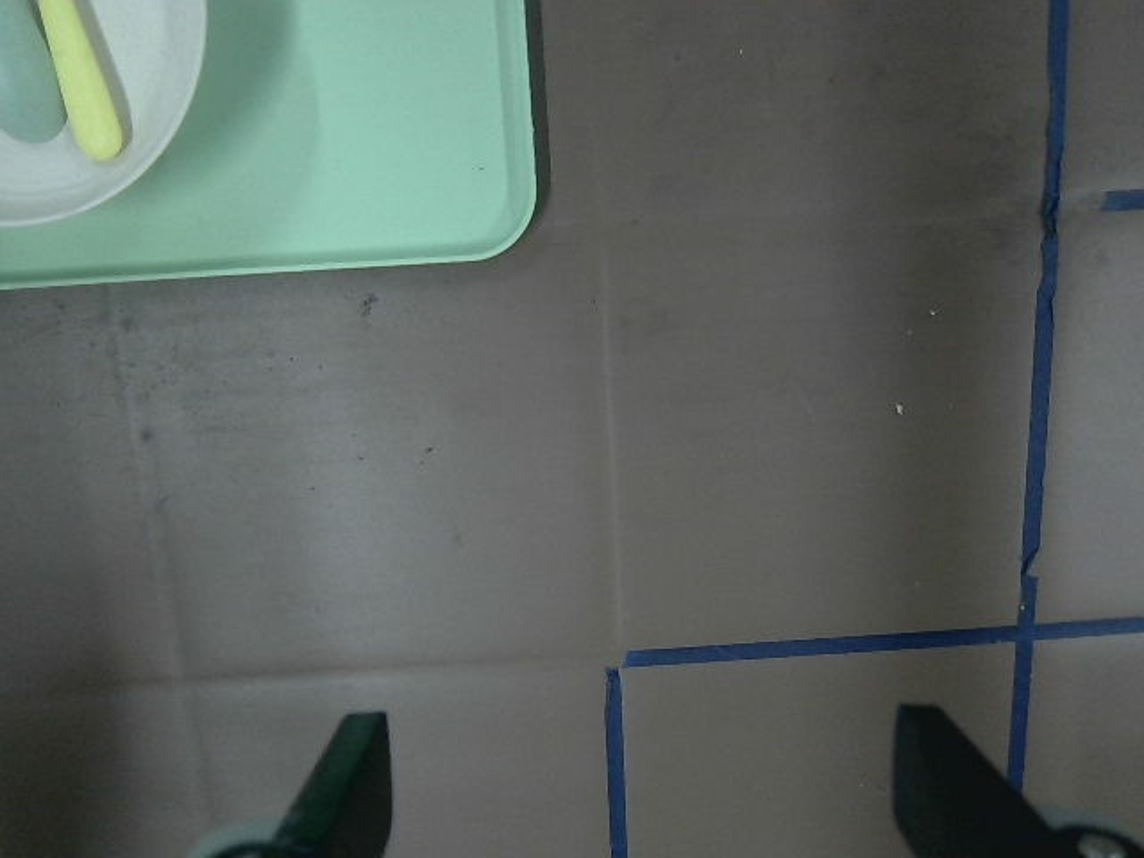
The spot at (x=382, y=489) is 0 mm above the tabletop.
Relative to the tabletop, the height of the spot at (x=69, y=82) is 16 mm.
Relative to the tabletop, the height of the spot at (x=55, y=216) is 17 mm.
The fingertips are 292 mm off the tabletop.
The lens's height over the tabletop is 435 mm.
